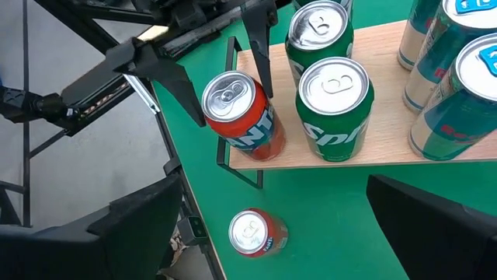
**Question:** Is my end effector aligned on the green Sprite can @ (320, 37) inside 1 inch?
**Answer:** No.

**Question:** Side offset from my fingertips to the blue can @ (461, 23)? Tell me briefly.
**Answer:** Roughly 5.5 inches to the right.

**Question:** 10 inches forward along the gripper axis — would that still leave it short of the green Sprite can @ (320, 37)?
**Answer:** No.

**Question:** Give me the range from the camera to the blue can @ (461, 23). Tell me briefly.
**Answer:** Roughly 6.9 inches.

**Question:** Distance, please: fingertips to the red can @ (258, 229). Tell me briefly.
**Answer:** 9.5 inches in a straight line.

